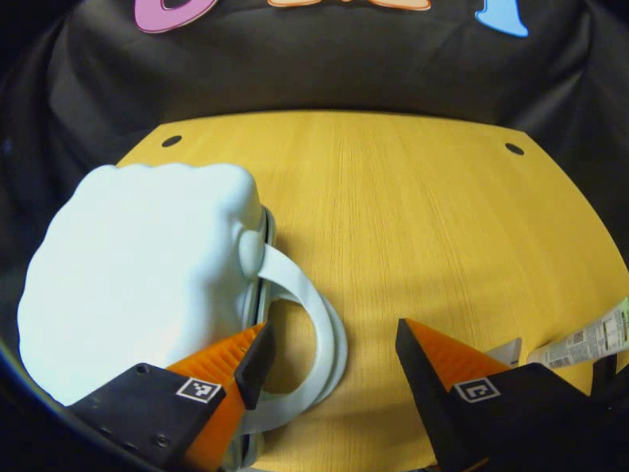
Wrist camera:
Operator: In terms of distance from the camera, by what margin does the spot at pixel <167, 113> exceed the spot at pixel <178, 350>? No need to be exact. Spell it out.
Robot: Eighteen inches.
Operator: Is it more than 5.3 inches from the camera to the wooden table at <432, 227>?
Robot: Yes.
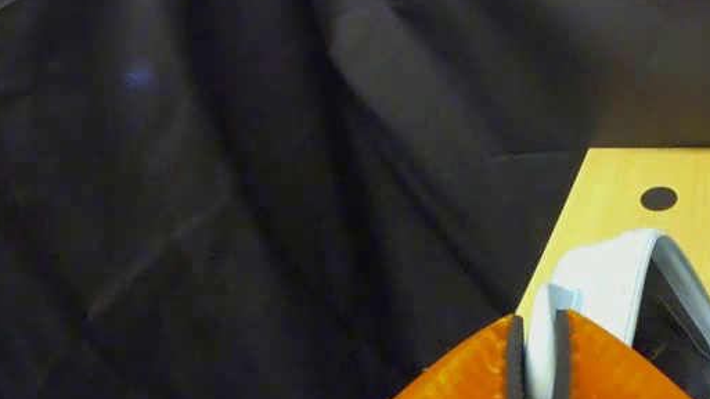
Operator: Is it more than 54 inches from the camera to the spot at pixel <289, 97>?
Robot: No.
